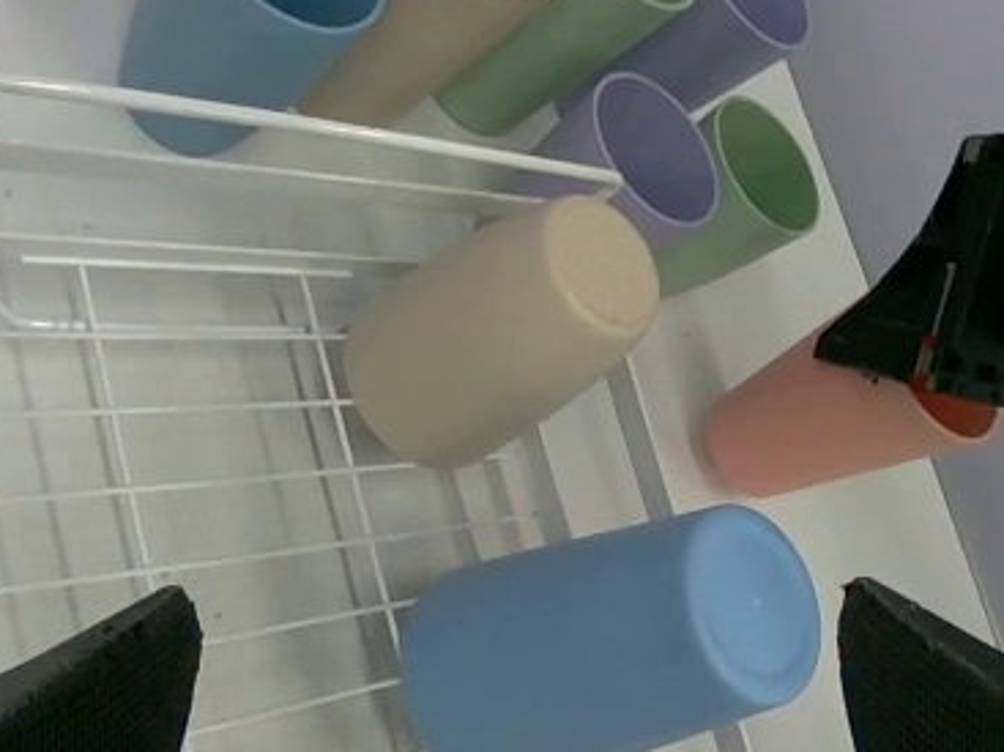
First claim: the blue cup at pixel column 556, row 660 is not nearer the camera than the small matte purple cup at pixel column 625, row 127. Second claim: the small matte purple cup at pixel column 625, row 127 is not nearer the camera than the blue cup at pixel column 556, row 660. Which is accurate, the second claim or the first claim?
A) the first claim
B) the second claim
B
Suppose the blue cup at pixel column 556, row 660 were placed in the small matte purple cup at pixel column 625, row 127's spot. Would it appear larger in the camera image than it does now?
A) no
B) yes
A
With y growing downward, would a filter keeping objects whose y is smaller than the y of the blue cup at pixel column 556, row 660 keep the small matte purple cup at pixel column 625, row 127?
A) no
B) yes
B
